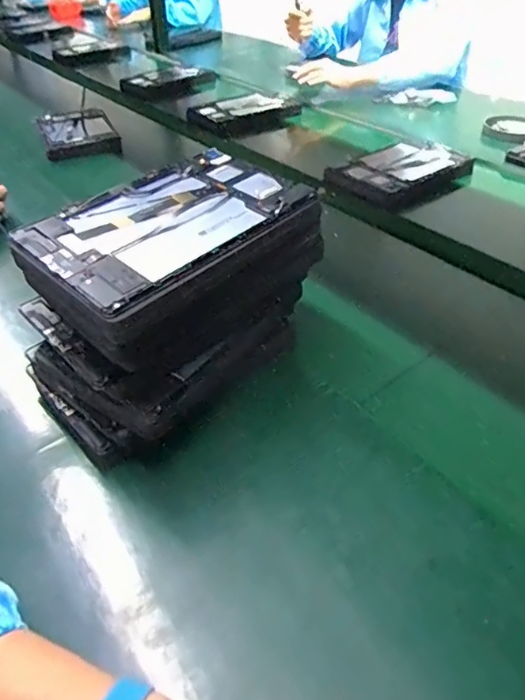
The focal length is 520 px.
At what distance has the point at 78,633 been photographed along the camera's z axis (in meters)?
0.38

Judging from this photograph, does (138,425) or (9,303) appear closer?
(138,425)

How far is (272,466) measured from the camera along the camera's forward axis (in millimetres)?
468

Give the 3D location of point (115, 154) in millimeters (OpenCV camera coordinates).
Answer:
(-340, -453, 1152)

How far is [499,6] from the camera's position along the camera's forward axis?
4.664ft

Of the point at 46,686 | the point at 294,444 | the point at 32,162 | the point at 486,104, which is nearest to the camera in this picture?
the point at 46,686

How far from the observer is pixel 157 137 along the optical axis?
3.854ft

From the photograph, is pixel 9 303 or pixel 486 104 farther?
pixel 486 104

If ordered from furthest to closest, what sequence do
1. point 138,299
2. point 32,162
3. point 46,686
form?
point 32,162
point 138,299
point 46,686

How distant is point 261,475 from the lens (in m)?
0.46

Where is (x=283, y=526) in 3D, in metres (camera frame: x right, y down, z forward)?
(0.016, 0.135, 0.433)

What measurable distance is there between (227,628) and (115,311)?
22.9cm

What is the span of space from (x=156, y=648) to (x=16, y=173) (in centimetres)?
101.5

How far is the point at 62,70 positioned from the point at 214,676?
2218 mm

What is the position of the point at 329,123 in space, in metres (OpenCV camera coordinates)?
(0.181, -0.619, 1.362)

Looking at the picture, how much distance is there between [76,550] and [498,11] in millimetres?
1736

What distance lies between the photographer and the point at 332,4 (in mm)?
1612

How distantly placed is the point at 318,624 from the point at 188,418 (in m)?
0.18

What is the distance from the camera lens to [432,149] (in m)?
0.98

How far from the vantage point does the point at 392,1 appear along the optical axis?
5.107ft

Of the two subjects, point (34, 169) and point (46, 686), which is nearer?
point (46, 686)

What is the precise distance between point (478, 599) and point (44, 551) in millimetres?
319

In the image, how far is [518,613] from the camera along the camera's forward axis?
383 mm
